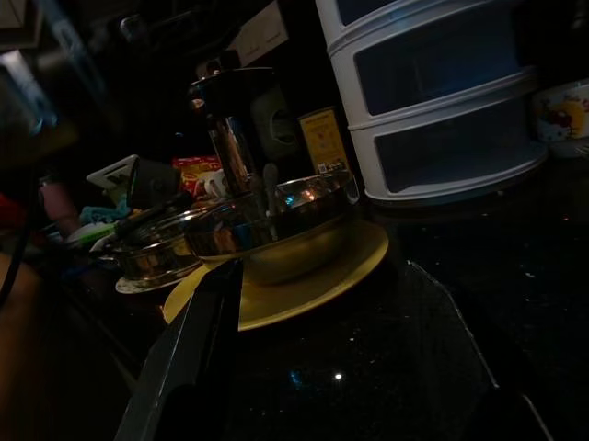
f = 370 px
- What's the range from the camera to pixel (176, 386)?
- 6.3 cm
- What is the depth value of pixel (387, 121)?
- 43.3 cm
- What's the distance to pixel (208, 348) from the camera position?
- 7.1 cm
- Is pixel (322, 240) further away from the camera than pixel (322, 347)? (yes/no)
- yes
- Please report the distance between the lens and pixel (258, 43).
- 85.1 cm
